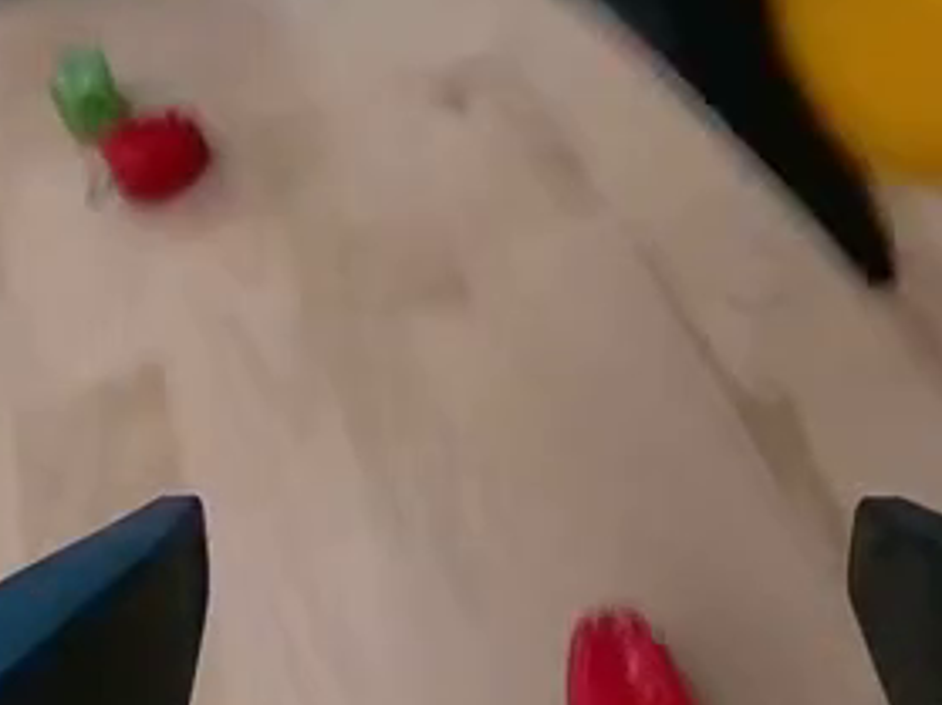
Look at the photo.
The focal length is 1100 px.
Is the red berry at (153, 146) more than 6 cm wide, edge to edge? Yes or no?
No.
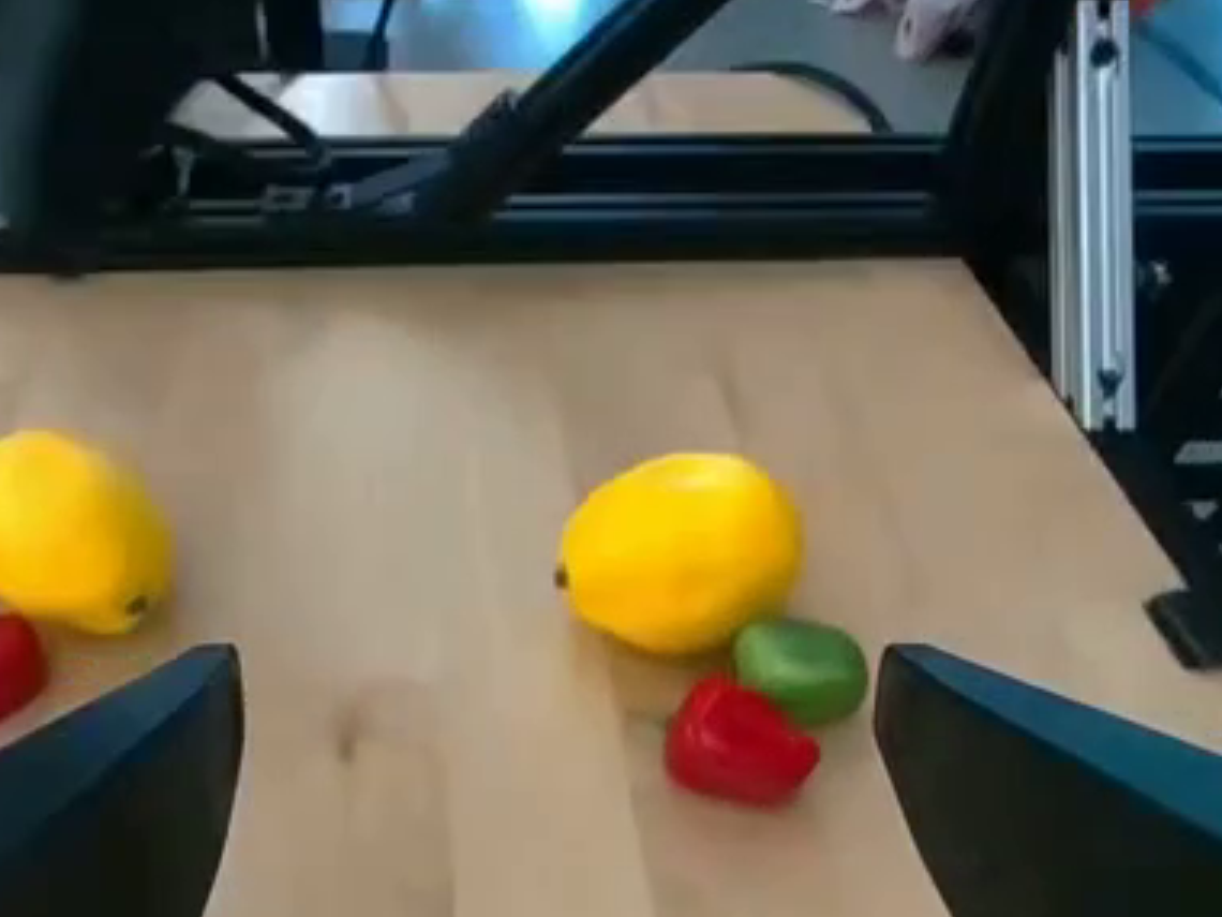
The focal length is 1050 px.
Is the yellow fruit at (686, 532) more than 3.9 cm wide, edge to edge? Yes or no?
Yes.
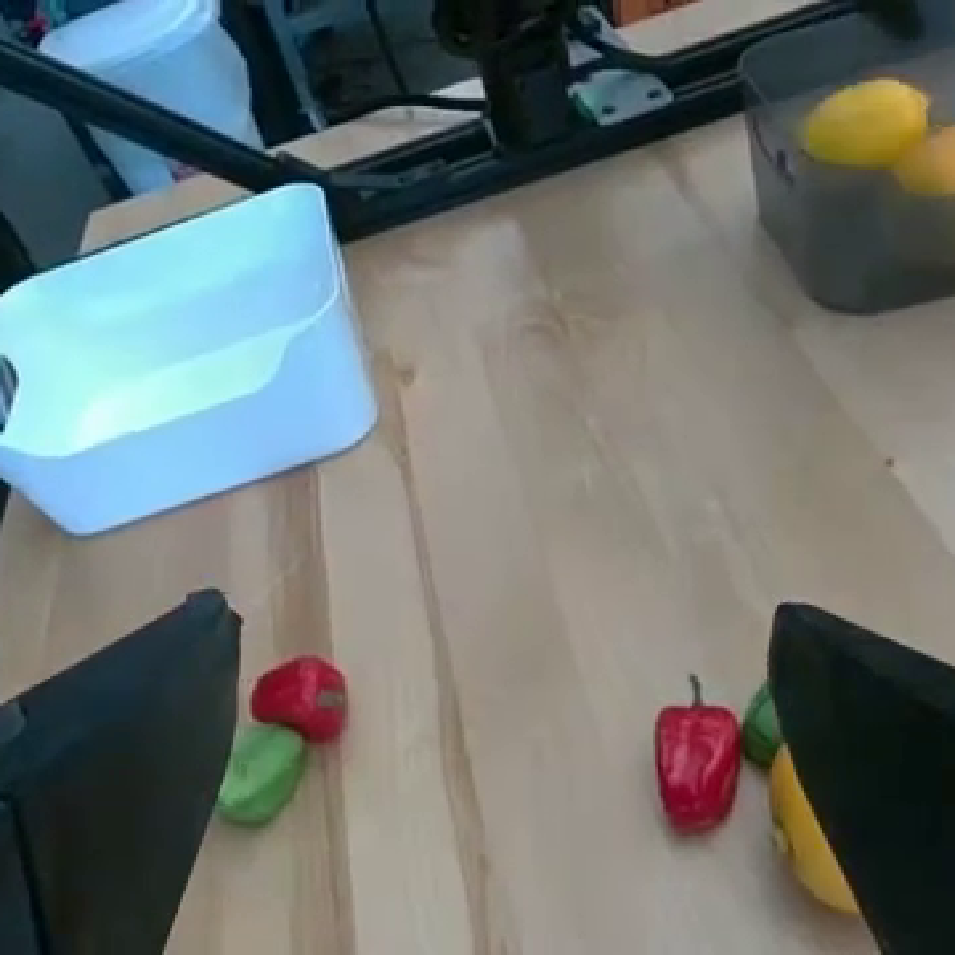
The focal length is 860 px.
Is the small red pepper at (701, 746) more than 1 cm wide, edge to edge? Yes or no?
Yes.
